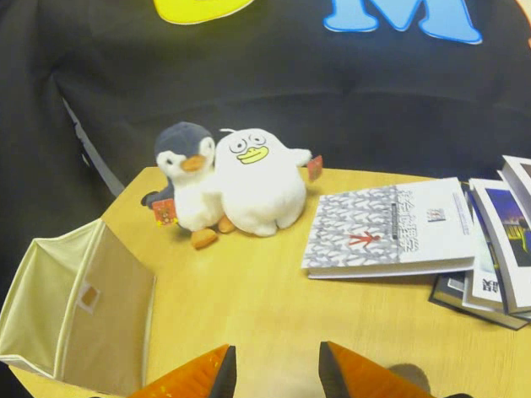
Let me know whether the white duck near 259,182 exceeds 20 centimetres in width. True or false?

false

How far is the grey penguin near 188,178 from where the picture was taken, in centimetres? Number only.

42.8

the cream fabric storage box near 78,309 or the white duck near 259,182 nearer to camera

cream fabric storage box

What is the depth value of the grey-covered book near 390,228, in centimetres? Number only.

36.5

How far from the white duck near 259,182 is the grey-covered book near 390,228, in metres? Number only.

0.210

